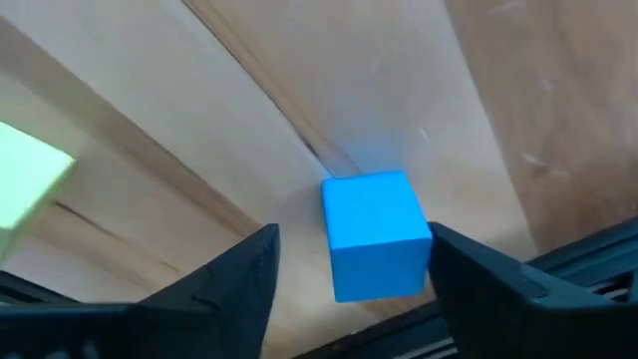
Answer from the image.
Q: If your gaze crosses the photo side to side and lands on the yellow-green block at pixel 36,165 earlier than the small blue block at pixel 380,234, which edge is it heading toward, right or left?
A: right
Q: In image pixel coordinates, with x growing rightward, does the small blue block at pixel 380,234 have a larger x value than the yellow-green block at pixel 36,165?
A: yes
